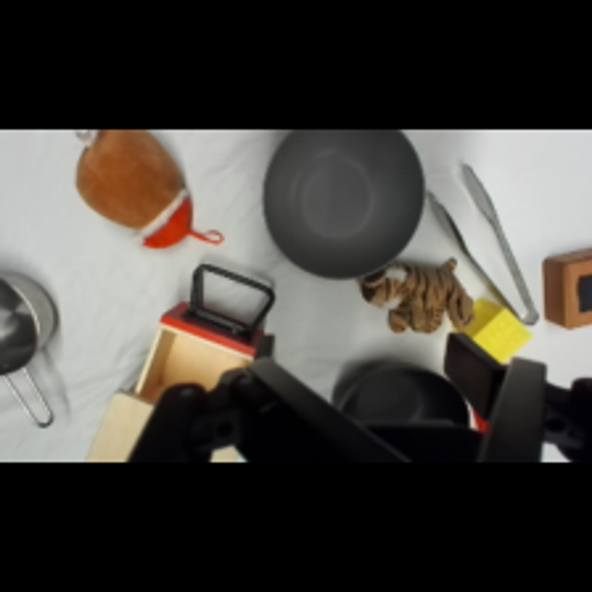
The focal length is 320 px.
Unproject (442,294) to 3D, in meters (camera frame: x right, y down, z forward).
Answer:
(0.175, -0.006, 0.384)

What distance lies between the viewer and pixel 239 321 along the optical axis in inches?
15.92

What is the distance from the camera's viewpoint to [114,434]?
0.39 metres

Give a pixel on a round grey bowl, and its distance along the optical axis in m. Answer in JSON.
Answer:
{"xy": [344, 199], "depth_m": 0.407}

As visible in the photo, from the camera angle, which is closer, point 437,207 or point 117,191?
point 117,191

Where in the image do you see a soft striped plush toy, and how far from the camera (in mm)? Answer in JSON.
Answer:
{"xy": [424, 297], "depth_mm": 384}

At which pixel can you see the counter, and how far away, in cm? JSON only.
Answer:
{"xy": [80, 284], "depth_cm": 42.2}

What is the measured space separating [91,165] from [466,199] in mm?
436

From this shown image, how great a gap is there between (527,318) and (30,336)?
696 millimetres

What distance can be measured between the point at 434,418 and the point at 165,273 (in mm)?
438

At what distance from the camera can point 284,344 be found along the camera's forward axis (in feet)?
1.50

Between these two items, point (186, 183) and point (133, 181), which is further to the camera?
point (186, 183)

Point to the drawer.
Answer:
(199, 347)

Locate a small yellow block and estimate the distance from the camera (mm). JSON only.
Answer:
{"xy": [500, 331], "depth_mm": 425}

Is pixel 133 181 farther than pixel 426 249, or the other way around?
pixel 426 249

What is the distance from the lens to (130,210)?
335 mm

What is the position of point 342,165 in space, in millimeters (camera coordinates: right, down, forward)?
(56, -168, 397)

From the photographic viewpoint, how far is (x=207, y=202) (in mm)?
404

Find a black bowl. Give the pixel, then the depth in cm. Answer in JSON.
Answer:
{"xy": [397, 392], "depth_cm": 47.7}

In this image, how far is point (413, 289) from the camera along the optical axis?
387 mm

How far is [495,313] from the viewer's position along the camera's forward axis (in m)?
0.43

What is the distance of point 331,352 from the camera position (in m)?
0.47
